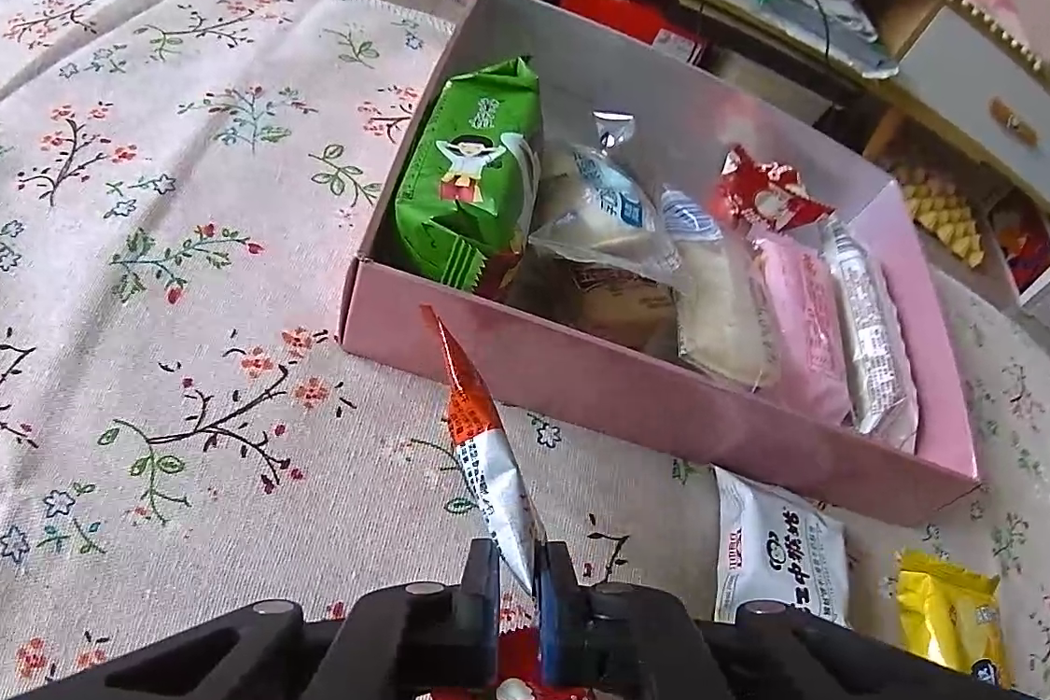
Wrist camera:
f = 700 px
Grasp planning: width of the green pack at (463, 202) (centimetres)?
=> Something like 4.0 cm.
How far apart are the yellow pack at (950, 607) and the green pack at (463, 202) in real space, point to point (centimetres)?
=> About 20.9 cm apart.
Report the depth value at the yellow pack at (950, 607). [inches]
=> About 7.8 in from the camera.
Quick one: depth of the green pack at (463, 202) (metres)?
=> The green pack at (463, 202) sits about 0.190 m away.
